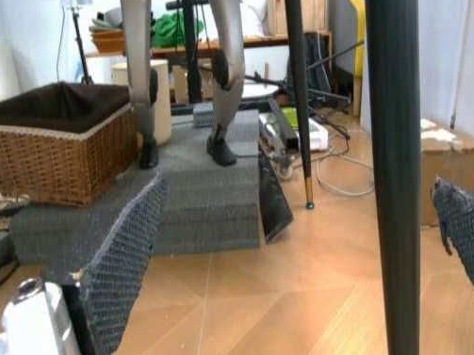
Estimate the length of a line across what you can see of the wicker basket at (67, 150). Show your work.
True size ~ 45.8 cm
Endpoints: (44, 86), (87, 204)
Size in pixels = sqrt((87 - 44)**2 + (204 - 86)**2) = 126 px
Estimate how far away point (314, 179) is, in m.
1.319
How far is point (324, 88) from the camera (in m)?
2.213
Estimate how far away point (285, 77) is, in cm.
231.7
